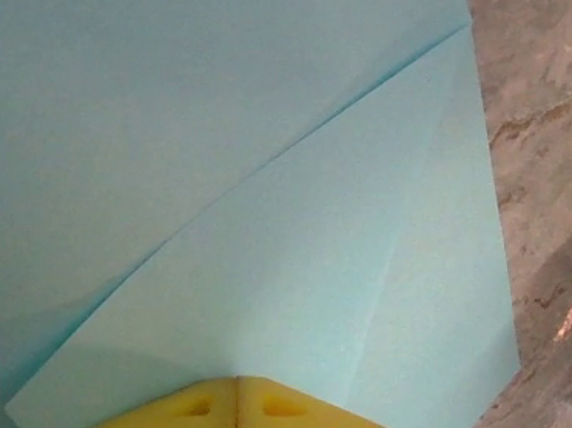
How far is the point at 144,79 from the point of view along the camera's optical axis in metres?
0.071

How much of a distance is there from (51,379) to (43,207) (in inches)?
0.88

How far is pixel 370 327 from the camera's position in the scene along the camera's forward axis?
11.5 cm

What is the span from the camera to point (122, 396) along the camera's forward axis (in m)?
0.081

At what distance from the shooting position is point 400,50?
0.327 feet

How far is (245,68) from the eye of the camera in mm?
80

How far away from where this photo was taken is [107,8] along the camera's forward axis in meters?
0.065

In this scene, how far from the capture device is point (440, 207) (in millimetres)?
120

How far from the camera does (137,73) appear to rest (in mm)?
70

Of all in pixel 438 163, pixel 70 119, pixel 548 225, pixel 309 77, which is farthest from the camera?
pixel 548 225

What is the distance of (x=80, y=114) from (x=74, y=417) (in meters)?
0.040

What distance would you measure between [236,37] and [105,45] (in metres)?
0.019

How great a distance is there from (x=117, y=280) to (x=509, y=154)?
90mm

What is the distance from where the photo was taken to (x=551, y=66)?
5.25 inches

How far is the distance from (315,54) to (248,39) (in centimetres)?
1.2

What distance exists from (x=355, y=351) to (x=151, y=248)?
0.167ft

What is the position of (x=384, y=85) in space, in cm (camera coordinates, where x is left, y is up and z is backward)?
(-1.6, 2.1, -10.0)

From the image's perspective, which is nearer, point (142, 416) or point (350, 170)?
point (142, 416)

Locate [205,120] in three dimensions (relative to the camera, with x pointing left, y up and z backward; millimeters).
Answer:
(11, 12, -78)

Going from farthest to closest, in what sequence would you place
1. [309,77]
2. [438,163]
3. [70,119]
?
1. [438,163]
2. [309,77]
3. [70,119]

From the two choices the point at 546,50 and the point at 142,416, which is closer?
the point at 142,416

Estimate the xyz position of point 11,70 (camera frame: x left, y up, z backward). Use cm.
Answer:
(2.9, 1.5, -6.0)

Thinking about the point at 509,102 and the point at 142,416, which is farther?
the point at 509,102
